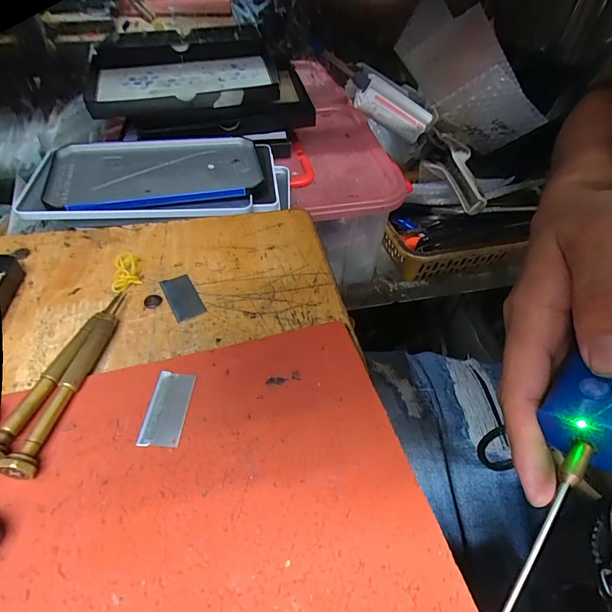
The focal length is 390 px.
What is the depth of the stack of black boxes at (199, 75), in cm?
40.9
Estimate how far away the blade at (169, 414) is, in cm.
18.9
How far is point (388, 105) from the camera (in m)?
0.484
